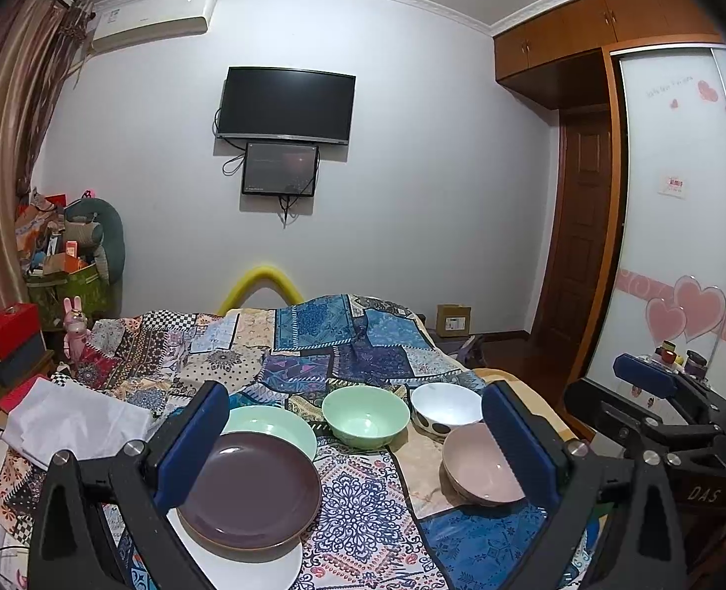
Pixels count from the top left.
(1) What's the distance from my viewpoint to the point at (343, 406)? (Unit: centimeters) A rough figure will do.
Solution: Depth: 51 centimeters.
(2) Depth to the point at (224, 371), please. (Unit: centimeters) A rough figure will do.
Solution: Somewhere near 69 centimeters.
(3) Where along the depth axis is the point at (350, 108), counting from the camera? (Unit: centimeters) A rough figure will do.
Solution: Roughly 149 centimeters.
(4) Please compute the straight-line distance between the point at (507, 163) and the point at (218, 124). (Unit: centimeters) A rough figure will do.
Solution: Around 194 centimeters, point to point.
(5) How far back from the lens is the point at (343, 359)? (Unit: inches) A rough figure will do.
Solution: 31 inches, roughly.
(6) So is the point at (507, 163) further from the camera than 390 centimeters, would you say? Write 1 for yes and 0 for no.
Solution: 0
